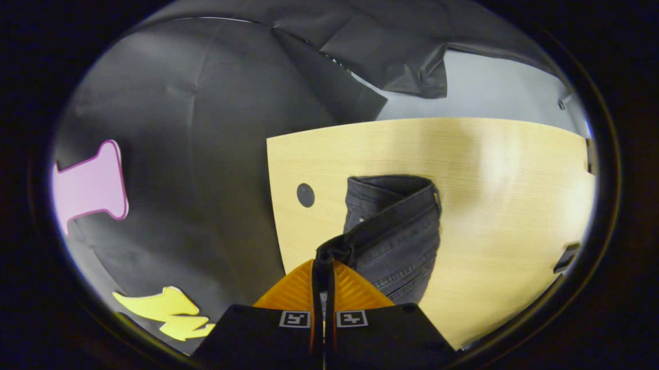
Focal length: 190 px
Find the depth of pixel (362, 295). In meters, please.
0.086m

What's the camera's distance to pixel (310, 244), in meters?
0.435m

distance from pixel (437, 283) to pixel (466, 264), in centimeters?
7.0cm

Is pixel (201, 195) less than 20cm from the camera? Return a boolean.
false

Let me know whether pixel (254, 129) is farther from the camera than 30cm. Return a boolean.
true

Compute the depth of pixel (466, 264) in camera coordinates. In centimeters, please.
20.5cm

